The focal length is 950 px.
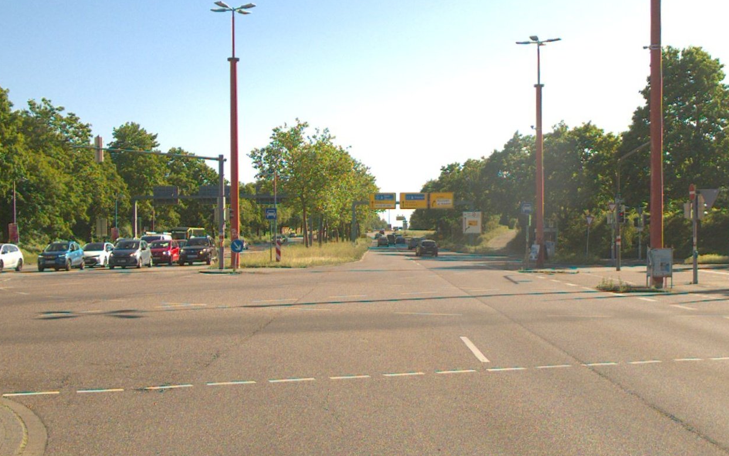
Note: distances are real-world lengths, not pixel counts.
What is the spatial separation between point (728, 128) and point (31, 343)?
63455 millimetres

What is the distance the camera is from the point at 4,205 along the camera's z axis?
7780 centimetres

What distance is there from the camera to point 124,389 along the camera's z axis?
33.0ft

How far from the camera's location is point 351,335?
50.7 ft

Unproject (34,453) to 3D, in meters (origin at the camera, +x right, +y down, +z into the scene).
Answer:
(-2.44, 1.59, 7.03)

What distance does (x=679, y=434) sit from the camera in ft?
25.4

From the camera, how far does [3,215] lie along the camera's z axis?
78320 millimetres

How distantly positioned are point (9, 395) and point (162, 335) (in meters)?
5.78

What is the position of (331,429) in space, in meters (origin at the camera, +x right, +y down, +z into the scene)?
(-0.27, 1.61, 7.93)

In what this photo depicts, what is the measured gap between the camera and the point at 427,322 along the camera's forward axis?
17826 mm

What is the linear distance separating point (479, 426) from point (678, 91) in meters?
61.2

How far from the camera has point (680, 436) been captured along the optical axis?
756 centimetres

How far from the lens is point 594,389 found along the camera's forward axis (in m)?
10.1

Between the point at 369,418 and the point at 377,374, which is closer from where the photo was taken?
the point at 369,418

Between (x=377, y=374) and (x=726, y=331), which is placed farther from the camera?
(x=726, y=331)

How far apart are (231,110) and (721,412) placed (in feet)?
135

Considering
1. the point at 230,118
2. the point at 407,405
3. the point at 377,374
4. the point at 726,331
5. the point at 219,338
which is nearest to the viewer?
the point at 407,405

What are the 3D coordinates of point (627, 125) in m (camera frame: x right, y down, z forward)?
(19.85, -7.37, 71.18)

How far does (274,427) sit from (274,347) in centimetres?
574

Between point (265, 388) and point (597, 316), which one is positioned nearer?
point (265, 388)

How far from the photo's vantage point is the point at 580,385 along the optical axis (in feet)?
34.1

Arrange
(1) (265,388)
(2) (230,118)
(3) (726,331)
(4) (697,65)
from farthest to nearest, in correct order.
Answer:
(4) (697,65), (2) (230,118), (3) (726,331), (1) (265,388)

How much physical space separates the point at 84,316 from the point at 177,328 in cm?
322
